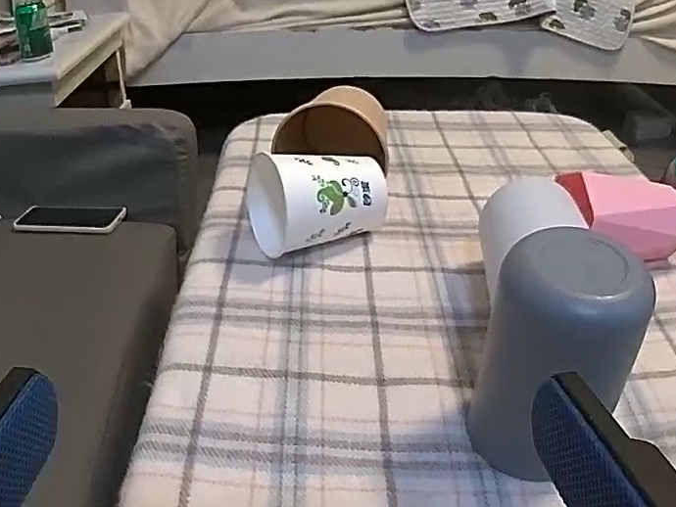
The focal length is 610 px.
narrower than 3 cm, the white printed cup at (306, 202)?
no
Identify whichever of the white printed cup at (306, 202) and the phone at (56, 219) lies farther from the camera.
phone
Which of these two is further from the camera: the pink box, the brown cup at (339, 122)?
brown cup
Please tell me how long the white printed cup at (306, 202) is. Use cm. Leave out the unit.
9.9
